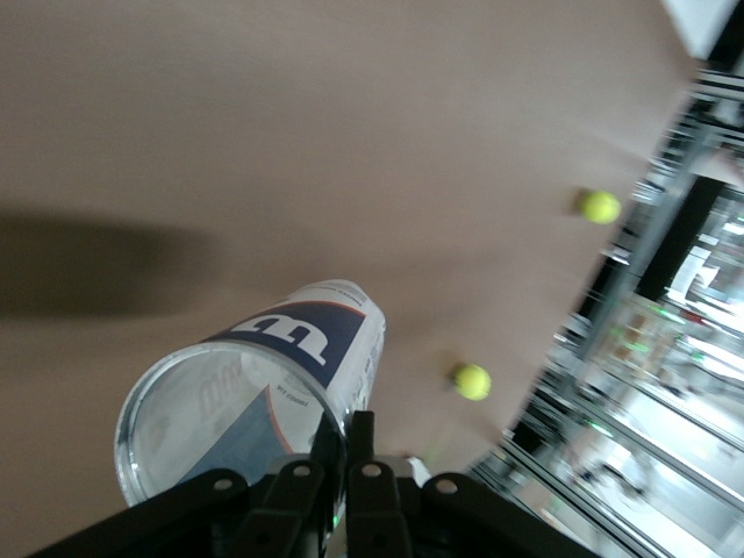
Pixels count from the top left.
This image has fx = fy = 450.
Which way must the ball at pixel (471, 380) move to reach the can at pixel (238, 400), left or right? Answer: left
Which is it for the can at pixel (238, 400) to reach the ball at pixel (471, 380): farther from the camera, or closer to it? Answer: farther
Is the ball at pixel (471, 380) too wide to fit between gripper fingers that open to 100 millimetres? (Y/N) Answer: N
